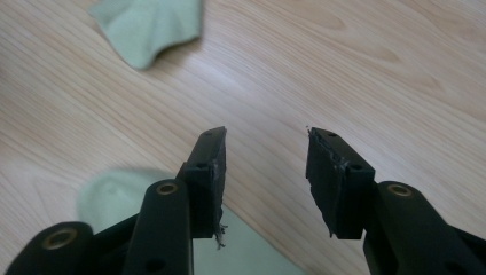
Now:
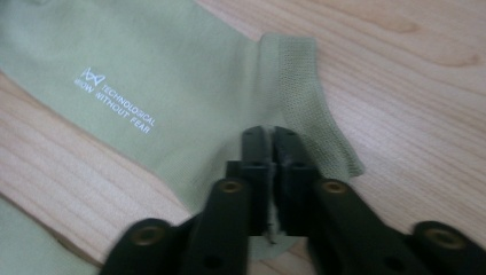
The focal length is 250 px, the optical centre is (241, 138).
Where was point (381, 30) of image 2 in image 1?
[473, 121]
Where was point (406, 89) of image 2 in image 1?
out of view
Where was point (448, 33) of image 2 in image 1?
out of view
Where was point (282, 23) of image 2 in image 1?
[408, 108]
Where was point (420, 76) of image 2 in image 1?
out of view
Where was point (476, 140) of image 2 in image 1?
out of view
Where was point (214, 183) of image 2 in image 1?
on the gripper
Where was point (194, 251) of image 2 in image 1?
on the gripper
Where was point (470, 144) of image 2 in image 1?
out of view
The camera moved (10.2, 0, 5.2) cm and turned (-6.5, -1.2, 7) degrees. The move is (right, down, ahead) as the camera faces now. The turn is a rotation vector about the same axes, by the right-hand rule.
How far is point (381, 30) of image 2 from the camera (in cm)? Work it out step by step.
In image 1: (473, 121)
Lens distortion: small
With the camera's turn undone = (473, 121) rotated by (6.5, 1.2, -7) degrees = (482, 62)
Parallax in x = 482 - 381 = 101 px
Pixels from centre = 482 - 241 = 241 px
Depth = (focal length · move right - pixels from centre · move ahead) / parallax = (250 · 10.2 - 241 · 5.2) / 101 = (2550 - 1253.2) / 101 = 1296.8 / 101 = 12.8 cm
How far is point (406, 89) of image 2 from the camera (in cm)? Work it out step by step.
In image 1: out of view, so can't triangulate
Depth by eye ≈ 12.2 cm
